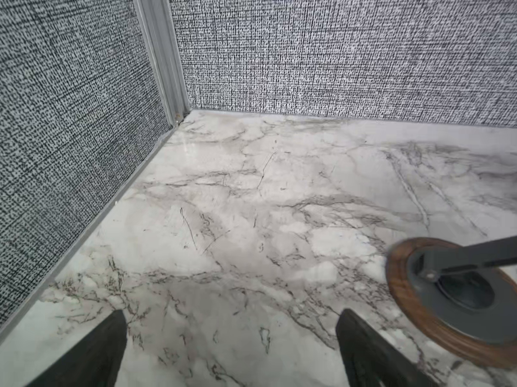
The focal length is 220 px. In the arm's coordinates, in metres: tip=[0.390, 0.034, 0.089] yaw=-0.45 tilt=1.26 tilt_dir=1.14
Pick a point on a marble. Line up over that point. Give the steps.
Marble: pixel (232, 253)
Where the gripper would land: (236, 367)
Gap right in the picture ~ -0.001 m
Gap up in the picture ~ 0.089 m
Picture right, in the arm's axes = (cos(yaw), sin(yaw)) = (cos(-0.45), sin(-0.45)) = (0.900, -0.435)
Picture up, in the arm's axes = (-sin(yaw), cos(yaw)) = (0.435, 0.900)
Move = gap right * picture right + gap up * picture up = -0.001 * (0.900, -0.435) + 0.089 * (0.435, 0.900) = (0.038, 0.081) m
Goal = tip + move = (0.390, 0.034) + (0.038, 0.081) = (0.428, 0.115) m
Distance to move = sqrt(0.038**2 + 0.081**2) = 0.089 m
Lined up before the move (within 0.02 m)? 0.089 >= 0.02, so no
